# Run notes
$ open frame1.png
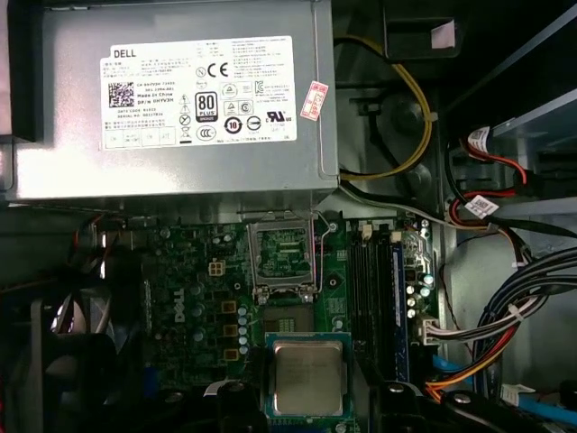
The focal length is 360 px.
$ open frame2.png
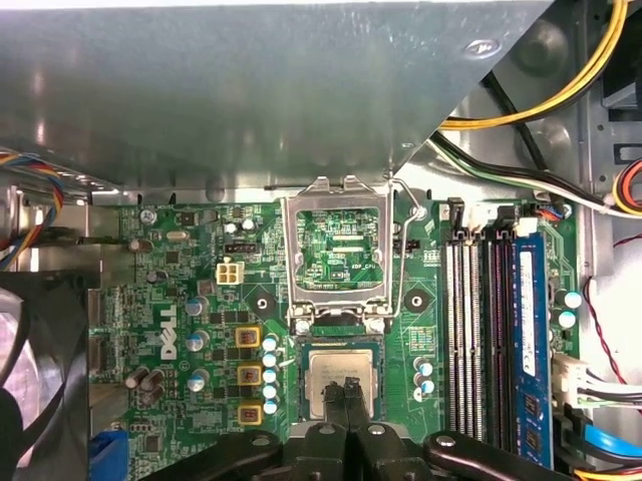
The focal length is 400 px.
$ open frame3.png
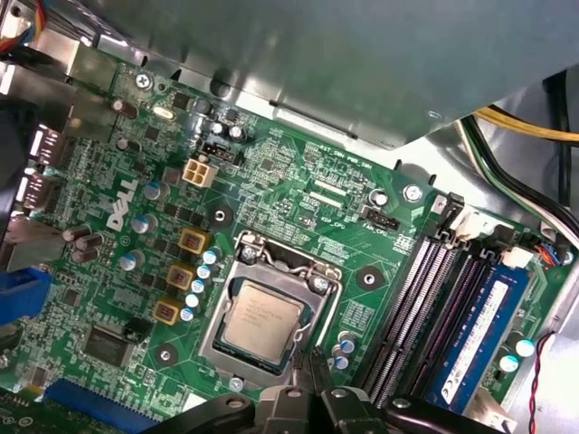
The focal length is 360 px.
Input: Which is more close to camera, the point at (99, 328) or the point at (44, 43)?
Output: point at (44, 43)
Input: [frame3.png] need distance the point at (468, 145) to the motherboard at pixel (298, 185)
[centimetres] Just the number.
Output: 7.4
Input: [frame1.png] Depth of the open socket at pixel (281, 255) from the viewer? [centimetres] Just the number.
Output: 28.3
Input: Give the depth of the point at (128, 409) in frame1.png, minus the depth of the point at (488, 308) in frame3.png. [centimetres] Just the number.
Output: -4.9
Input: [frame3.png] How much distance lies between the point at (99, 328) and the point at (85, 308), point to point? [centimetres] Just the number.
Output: 1.2
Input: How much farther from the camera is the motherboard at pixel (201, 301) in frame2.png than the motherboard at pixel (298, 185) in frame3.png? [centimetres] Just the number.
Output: 2.7
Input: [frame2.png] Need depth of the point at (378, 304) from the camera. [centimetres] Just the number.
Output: 19.0
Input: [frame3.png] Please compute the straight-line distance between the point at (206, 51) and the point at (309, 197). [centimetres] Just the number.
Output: 7.4
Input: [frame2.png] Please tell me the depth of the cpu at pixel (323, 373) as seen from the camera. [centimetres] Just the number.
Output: 18.7
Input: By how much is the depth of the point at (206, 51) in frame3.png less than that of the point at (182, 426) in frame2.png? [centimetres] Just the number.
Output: 6.7
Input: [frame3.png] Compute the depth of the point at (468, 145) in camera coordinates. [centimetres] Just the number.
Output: 14.9
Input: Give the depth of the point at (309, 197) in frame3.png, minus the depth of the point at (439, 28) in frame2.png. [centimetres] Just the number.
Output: 10.3
